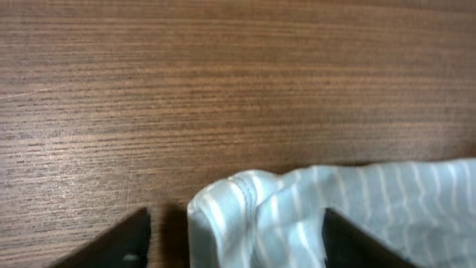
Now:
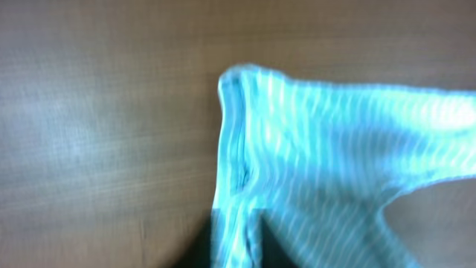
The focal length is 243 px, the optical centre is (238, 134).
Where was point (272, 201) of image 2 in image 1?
out of view
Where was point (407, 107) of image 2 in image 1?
out of view
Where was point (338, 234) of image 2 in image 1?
out of view
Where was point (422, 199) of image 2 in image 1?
out of view
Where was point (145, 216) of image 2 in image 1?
out of view
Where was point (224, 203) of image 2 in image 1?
out of view
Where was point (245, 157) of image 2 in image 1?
out of view
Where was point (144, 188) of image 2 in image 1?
out of view
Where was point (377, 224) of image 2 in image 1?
out of view
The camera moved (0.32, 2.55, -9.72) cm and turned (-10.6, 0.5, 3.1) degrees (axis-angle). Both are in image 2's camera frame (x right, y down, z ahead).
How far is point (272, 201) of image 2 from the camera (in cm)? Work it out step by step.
Same point in image 1: out of view, so can't triangulate
Depth ≈ 21.7 cm
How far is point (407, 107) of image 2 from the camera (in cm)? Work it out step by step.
Same point in image 1: out of view, so can't triangulate
Depth ≈ 23.0 cm
